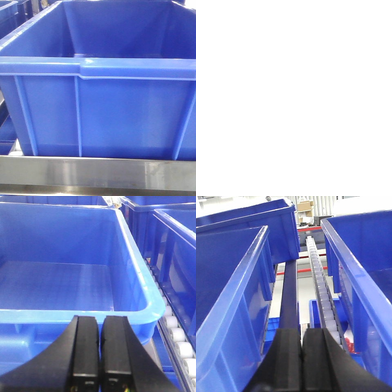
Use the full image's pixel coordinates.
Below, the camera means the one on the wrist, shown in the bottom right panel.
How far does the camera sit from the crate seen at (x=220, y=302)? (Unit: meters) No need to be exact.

0.22 m

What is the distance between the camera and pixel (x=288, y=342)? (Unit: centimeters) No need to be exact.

10 cm

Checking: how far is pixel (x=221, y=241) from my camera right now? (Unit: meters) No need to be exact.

0.55 m

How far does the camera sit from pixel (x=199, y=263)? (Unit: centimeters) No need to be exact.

59 cm

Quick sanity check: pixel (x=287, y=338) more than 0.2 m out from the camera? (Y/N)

N

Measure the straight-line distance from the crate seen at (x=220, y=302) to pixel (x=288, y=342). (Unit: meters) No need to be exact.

0.15 m

